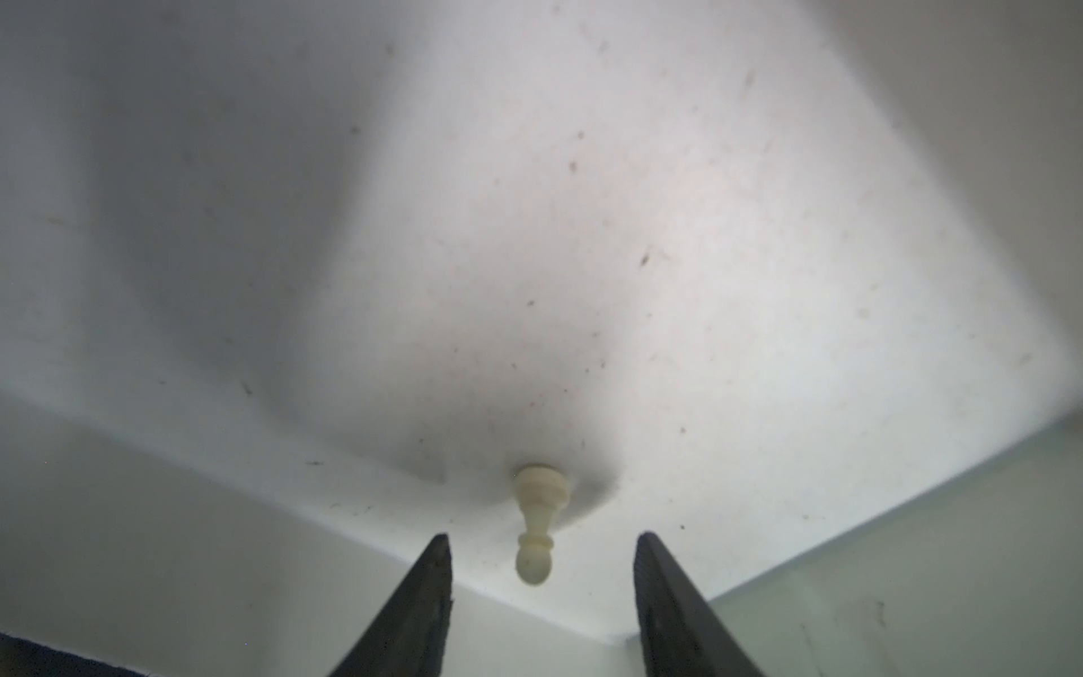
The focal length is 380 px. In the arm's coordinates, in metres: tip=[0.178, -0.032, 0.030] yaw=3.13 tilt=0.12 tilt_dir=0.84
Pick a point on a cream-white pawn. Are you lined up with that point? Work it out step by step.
Cream-white pawn: at (539, 483)
Going straight down, the gripper lands at: (538, 559)
Gap right in the image ≈ 0.000 m
Gap up in the image ≈ 0.010 m
Image right, in the arm's axes = (cos(yaw), sin(yaw)) = (cos(3.13), sin(3.13)) = (-1.000, 0.012)
Image up, in the arm's axes = (-sin(yaw), cos(yaw)) = (-0.012, -1.000)
Move = gap right × image right + gap up × image up = 0.000 × (-1.000, 0.012) + 0.010 × (-0.012, -1.000) = (0.000, -0.010) m
Goal = tip + move = (0.178, -0.032) + (0.000, -0.010) = (0.178, -0.042) m
Length of the move = √(0.000² + (-0.010)²) = 0.010 m
Lined up (within 0.02 m)? 0.010 < 0.02, so yes
